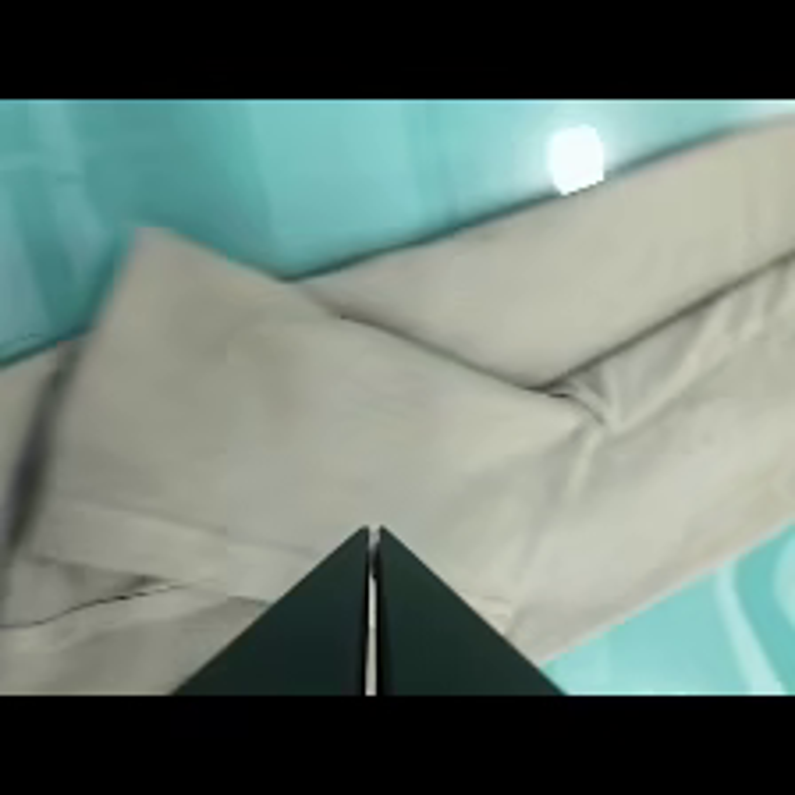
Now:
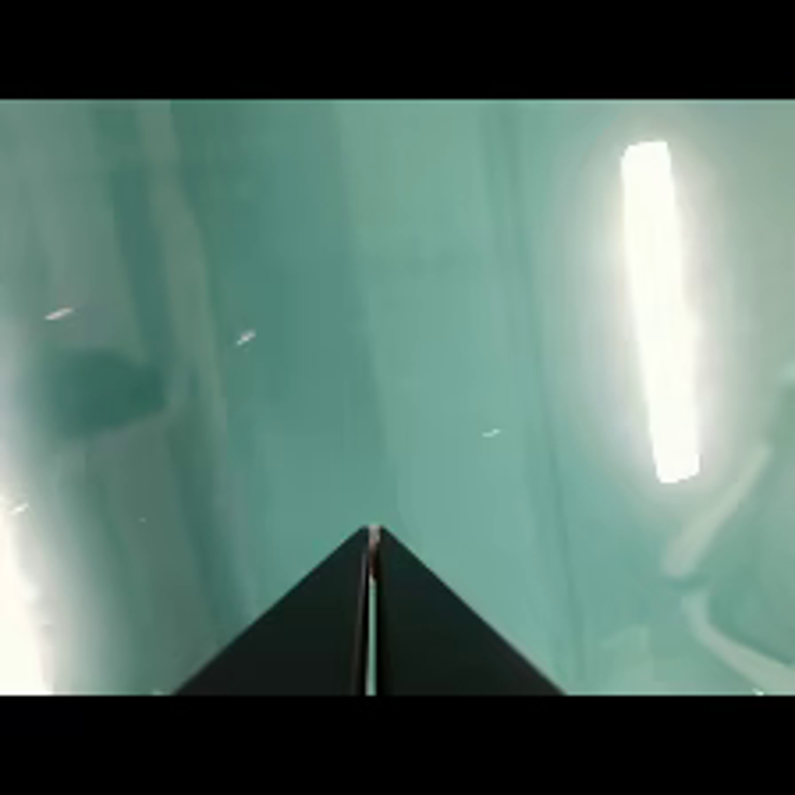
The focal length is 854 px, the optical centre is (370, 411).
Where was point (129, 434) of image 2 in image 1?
out of view
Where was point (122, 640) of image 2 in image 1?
out of view
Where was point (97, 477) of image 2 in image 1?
out of view
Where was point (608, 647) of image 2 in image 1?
out of view
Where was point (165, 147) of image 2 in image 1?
out of view
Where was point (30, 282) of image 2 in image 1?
out of view
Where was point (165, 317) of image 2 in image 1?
out of view
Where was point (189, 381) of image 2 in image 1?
out of view
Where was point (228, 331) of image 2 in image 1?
out of view
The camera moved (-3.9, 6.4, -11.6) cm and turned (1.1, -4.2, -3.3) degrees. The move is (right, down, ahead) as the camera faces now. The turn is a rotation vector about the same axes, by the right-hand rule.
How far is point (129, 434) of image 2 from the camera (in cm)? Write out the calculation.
Match in image 1: out of view, so can't triangulate
Estimated depth ≈ 38.2 cm
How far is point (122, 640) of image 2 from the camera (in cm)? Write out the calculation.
Match in image 1: out of view, so can't triangulate
Estimated depth ≈ 39.3 cm
